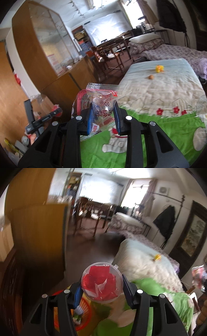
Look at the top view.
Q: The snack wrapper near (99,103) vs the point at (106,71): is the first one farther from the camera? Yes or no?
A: No.
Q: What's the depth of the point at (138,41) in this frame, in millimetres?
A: About 1343 millimetres.
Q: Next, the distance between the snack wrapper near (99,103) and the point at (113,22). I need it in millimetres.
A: roughly 3953 millimetres
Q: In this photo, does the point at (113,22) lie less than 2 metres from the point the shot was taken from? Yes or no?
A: No.
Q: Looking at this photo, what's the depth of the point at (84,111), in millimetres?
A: It's roughly 91 millimetres from the lens.
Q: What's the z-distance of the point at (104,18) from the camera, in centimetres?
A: Somewhere near 280.7 centimetres.
